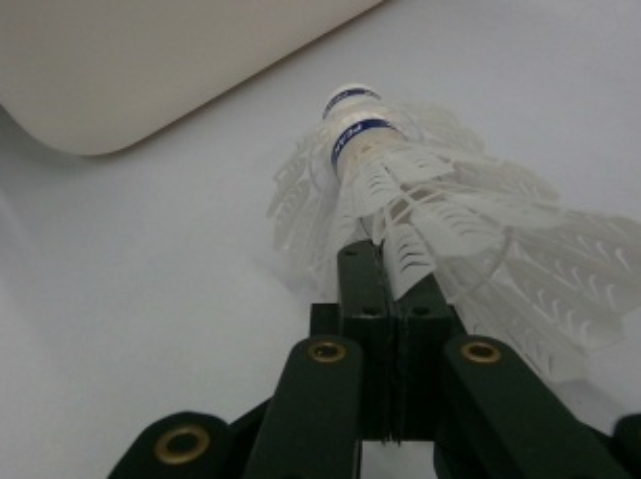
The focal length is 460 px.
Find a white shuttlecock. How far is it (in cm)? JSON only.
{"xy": [390, 178], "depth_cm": 10.9}
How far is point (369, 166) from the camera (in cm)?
12.0
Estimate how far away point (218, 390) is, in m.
0.129
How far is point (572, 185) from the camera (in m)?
0.163
